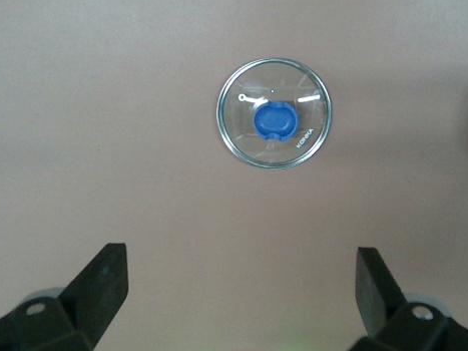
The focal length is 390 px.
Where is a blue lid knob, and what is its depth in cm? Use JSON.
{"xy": [276, 120], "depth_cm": 53.0}
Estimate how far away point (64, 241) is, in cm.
63.7
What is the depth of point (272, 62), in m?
0.579
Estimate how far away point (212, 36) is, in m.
0.572
